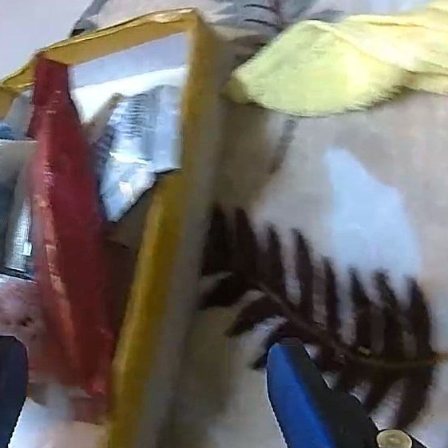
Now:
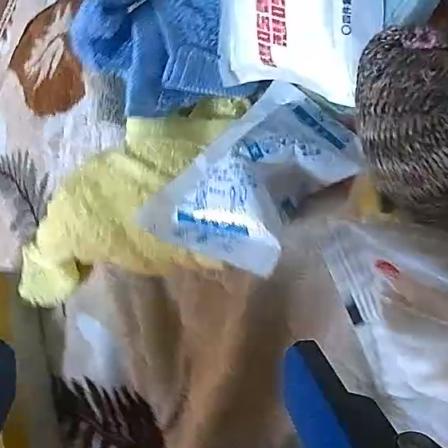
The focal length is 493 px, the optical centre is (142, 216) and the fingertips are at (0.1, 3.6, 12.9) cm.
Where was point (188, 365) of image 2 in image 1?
out of view
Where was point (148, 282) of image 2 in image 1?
out of view
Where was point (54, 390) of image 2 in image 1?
[216, 226]
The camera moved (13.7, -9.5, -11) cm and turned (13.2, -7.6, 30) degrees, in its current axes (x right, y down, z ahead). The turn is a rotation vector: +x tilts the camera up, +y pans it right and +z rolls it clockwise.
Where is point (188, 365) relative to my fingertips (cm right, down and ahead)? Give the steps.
Match in image 1: out of view, so can't triangulate
Depth by eye ≈ 23.4 cm
Right of the camera ≈ 2.3 cm
Down from the camera ≈ 7.3 cm
From the fingertips = (right, down, depth) − fingertips = (2.3, 7.3, 23.4) − (0.1, 3.6, 12.9) = (2.2, 3.7, 10.5) cm
Would closing now pinch that exact spot? no
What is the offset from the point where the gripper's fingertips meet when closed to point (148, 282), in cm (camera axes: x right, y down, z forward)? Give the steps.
Match in image 1: out of view, so can't triangulate
Depth by eye ≈ 26.0 cm
Right of the camera = (x − centre x) × depth ÷ focal length = (148 − 142) × 26.0 ÷ 493 = 0.3 cm
Down from the camera = (y − centre y) × depth ÷ focal length = (282 − 216) × 26.0 ÷ 493 = 3.5 cm
From the fingertips = (right, down, depth) − fingertips = (0.3, 3.5, 26.0) − (0.1, 3.6, 12.9) = (0.2, -0.1, 13.1) cm
Would closing now pinch that exact spot? no
